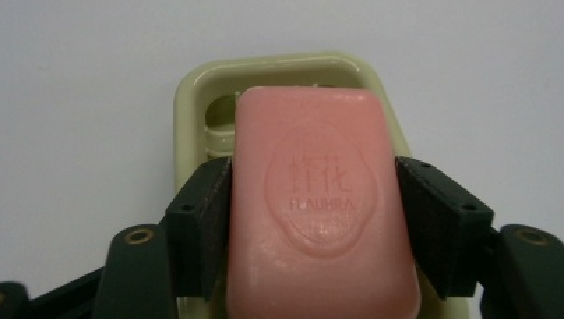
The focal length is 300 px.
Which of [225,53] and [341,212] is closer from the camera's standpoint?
[341,212]

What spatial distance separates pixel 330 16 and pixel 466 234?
0.16m

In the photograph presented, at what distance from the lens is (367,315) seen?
70 millimetres

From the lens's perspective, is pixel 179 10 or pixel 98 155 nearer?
pixel 98 155

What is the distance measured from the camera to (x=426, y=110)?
160mm

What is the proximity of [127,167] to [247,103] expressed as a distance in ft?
0.26

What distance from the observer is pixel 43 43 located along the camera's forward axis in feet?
0.55

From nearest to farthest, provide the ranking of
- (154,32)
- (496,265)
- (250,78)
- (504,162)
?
(496,265), (250,78), (504,162), (154,32)

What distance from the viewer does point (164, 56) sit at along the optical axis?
16.6cm

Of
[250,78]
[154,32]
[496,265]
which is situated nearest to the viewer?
[496,265]

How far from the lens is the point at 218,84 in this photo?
125 millimetres

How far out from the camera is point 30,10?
177 mm

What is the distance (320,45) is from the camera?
0.18 metres

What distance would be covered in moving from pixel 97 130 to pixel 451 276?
15.4 cm

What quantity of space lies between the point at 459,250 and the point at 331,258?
0.094 ft

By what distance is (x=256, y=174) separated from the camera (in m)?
0.08

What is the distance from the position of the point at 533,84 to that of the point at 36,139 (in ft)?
0.86

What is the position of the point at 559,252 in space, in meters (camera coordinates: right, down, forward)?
(0.054, 0.018, 0.059)

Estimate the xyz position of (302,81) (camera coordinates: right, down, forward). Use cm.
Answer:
(0.9, -3.4, 13.3)

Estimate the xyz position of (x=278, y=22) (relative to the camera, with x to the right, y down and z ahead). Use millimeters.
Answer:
(-2, -82, 182)

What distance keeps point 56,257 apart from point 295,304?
0.10m

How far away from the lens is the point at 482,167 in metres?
0.15

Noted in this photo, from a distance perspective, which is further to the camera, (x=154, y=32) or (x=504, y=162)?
(x=154, y=32)
